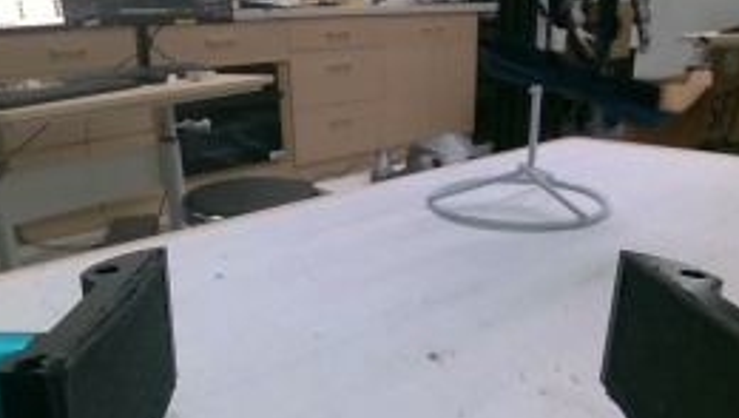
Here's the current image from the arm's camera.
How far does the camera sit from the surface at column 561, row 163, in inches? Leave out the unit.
24.7
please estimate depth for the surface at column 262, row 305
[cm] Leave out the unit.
32.6
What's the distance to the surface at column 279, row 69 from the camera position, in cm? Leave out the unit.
294.0
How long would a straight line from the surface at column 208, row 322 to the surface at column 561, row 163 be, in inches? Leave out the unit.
17.0
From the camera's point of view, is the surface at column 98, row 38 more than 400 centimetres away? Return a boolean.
false
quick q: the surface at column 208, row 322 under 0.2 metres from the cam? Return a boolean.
false
